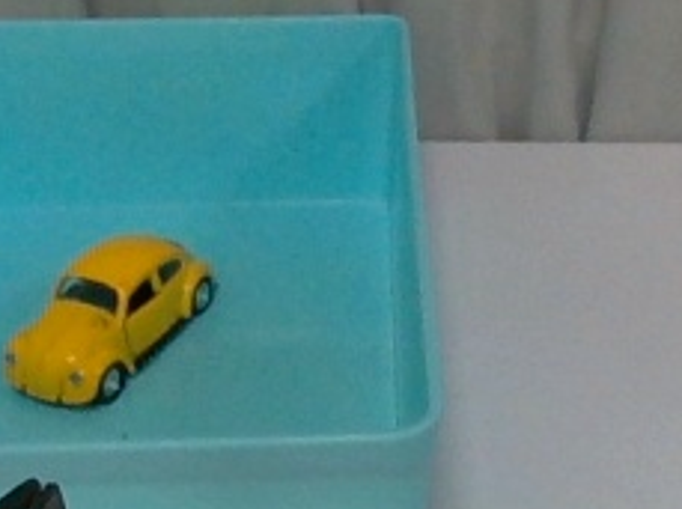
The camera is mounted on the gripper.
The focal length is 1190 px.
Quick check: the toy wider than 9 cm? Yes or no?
no
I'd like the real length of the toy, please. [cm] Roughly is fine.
9 cm
